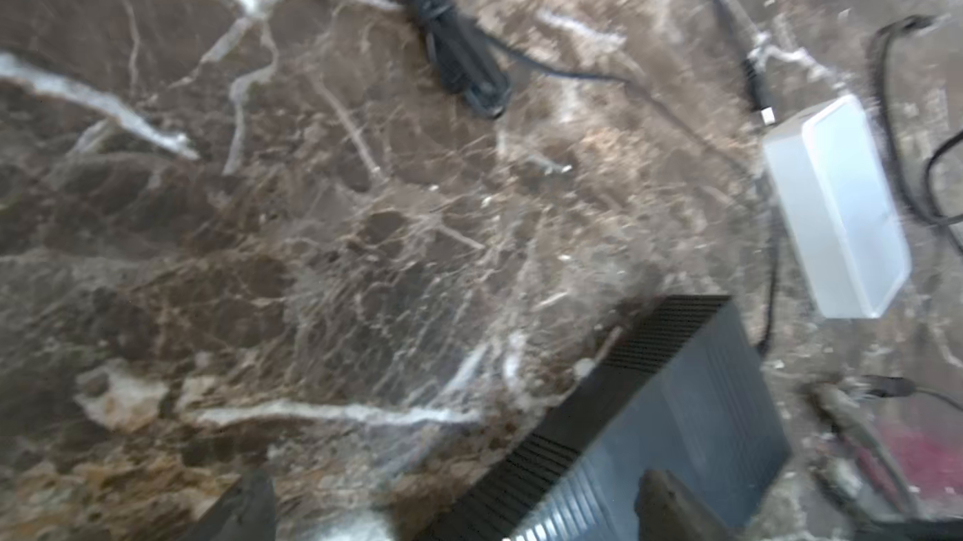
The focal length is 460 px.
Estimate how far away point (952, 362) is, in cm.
33.8
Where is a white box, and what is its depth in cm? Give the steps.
Location: (823, 160)
Opposite edges: (806, 109), (873, 317)
Span in pixels = √((873 - 806)² + (317 - 109)²) = 219 px
True span ≈ 10.5 cm
Depth = focal length × true span / span in pixels = 460 × 10.5 / 219 = 22.1 cm
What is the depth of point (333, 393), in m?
0.13
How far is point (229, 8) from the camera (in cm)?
12.6
